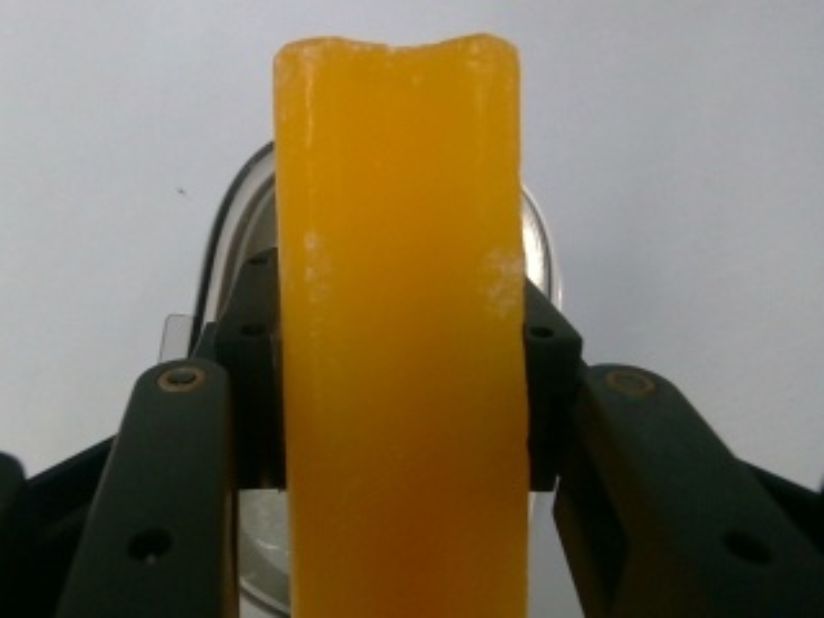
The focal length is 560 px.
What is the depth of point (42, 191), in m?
0.202
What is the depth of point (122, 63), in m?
0.204
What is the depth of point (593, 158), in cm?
18.5
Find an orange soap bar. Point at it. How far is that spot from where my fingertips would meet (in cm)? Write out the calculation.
Where the fingertips would meet: at (362, 285), depth ≈ 10.8 cm
Orange soap bar: at (395, 114), depth ≈ 7.6 cm
Ahead = object depth - fingertip depth = 7.6 - 10.8 = -3.2 cm
Right of the fingertips ≈ 0.3 cm
Down from the fingertips ≈ -2.2 cm
Distance = sqrt(ahead^2 + right^2 + down^2) = sqrt((-3.2)^2 + 0.3^2 + (-2.2)^2) = 3.9 cm
